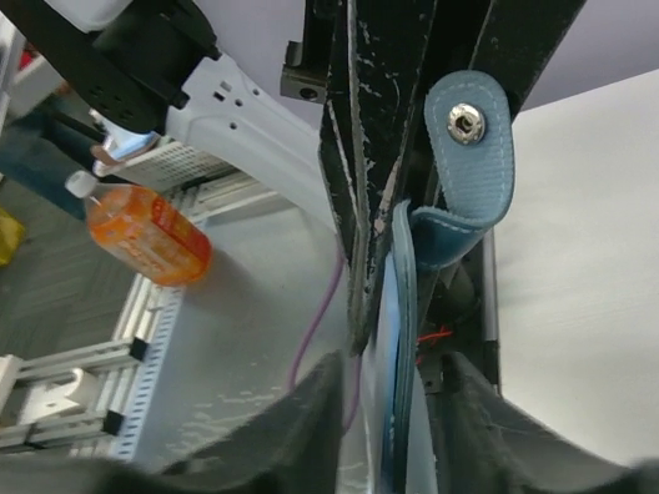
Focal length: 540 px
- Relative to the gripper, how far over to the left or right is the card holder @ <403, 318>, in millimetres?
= 3 right
